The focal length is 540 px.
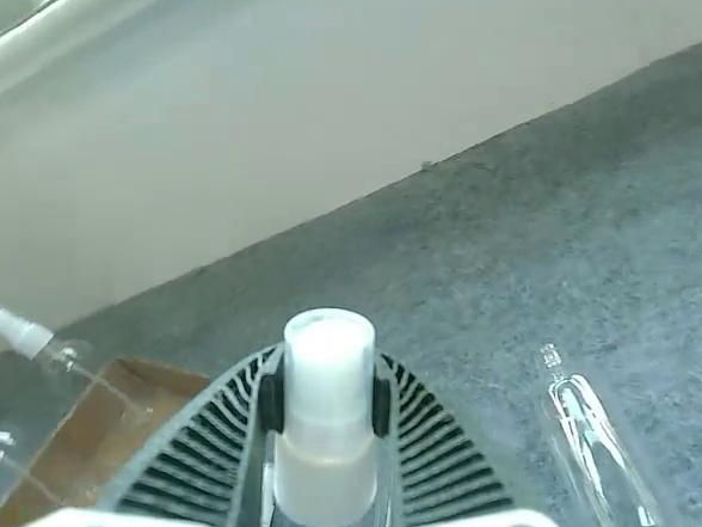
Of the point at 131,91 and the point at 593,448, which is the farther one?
the point at 131,91

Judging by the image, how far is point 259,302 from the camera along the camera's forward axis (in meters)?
0.50

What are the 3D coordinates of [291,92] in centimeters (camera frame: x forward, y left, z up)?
(45.2, 5.0, 14.4)

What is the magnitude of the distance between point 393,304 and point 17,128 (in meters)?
0.34

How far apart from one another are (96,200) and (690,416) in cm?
49.5

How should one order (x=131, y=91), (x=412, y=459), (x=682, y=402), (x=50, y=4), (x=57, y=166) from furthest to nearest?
(x=57, y=166) > (x=131, y=91) > (x=50, y=4) > (x=682, y=402) > (x=412, y=459)

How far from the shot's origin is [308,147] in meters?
0.49

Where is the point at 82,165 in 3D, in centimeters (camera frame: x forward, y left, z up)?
(48.4, 23.9, 8.7)

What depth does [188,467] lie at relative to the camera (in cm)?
9.0

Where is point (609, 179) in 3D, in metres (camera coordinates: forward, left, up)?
(0.398, -0.192, 0.062)

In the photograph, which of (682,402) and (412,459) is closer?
(412,459)

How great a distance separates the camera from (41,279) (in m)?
0.57

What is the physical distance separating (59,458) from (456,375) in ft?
1.04

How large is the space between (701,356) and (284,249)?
0.36 meters

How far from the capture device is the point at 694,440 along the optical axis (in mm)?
267

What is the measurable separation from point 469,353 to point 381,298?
0.10 m

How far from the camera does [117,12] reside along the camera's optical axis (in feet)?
1.21

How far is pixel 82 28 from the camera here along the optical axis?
1.226 feet

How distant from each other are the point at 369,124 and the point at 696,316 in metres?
0.29

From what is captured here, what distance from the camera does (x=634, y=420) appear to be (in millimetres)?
286

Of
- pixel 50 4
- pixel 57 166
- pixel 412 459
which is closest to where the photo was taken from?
pixel 412 459

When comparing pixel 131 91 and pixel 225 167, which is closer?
pixel 131 91

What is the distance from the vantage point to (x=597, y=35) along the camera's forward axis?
437 millimetres
